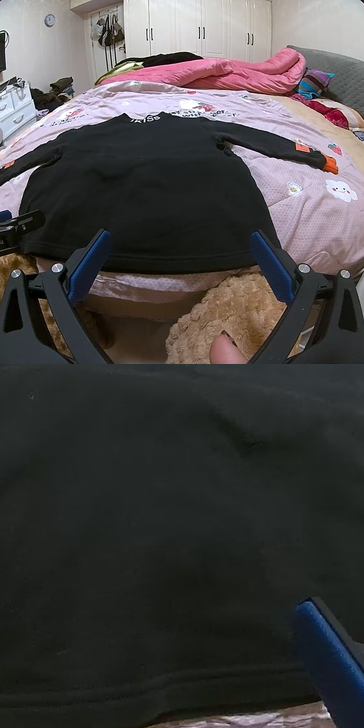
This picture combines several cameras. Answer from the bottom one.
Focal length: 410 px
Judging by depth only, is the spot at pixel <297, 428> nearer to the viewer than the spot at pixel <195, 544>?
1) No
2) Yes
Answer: 1
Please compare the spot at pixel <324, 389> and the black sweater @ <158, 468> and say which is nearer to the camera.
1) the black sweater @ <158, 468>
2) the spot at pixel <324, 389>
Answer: 1
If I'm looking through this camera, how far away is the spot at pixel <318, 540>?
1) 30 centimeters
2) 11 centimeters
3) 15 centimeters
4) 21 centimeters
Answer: 4
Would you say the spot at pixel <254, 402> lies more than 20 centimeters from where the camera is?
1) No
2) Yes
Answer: 2
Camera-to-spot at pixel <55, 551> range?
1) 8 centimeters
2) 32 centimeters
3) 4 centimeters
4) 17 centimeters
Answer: 4
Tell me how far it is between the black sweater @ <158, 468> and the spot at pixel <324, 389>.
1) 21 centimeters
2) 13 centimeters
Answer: 1
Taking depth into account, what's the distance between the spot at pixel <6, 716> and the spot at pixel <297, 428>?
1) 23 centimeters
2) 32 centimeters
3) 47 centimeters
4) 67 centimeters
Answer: 1
